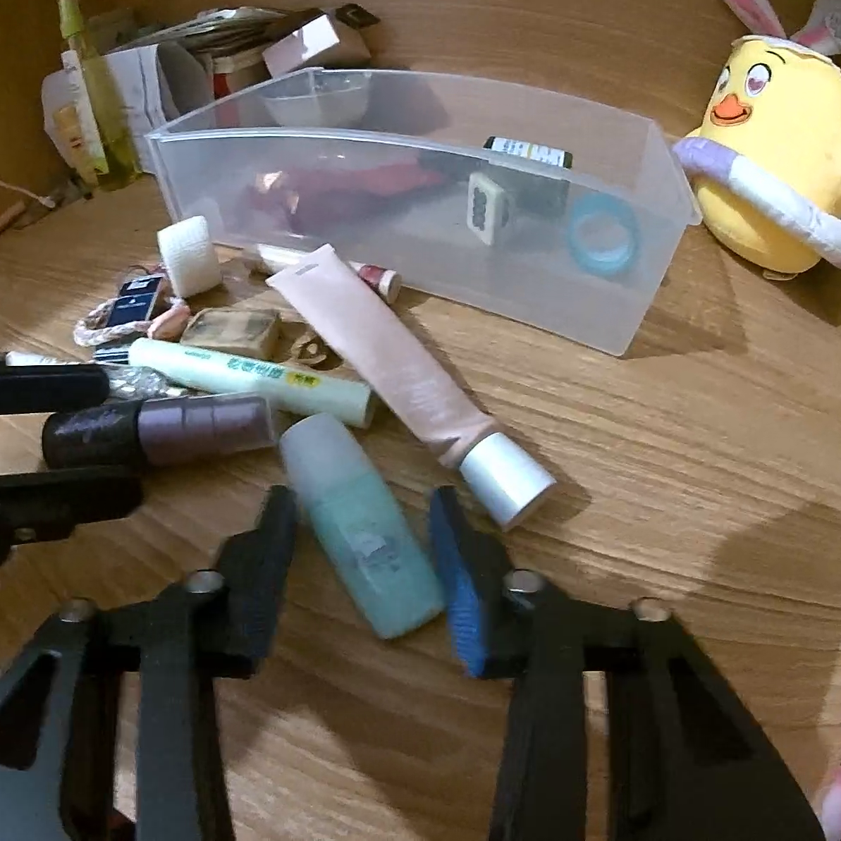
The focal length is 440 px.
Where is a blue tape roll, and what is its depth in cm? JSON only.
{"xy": [607, 263], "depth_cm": 13.4}
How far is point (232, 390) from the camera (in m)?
0.15
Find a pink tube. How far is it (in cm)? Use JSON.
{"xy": [321, 288], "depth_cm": 17.6}
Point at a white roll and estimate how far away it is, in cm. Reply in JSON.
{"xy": [184, 244], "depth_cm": 18.5}
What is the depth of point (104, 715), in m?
0.05
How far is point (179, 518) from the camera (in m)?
0.13
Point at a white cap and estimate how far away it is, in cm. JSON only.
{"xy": [505, 479], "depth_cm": 11.3}
